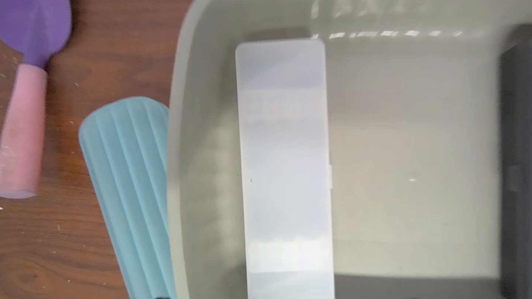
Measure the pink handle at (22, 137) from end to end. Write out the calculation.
Actual span: about 10.4 cm
Edge pixels: (12, 198), (35, 66)
Span in the image = sqrt((35 - 12)^2 + (198 - 66)^2) = 134 px
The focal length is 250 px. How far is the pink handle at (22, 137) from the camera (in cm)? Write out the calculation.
Distance = focal length * actual span / span in the image = 250 * 10.4 / 134 = 19.4 cm
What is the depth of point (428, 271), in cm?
21.1
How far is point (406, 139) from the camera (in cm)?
20.9
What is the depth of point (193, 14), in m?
0.150
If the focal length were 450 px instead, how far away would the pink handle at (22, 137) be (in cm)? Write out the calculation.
Distance = focal length * actual span / span in the image = 450 * 10.4 / 134 = 34.9 cm
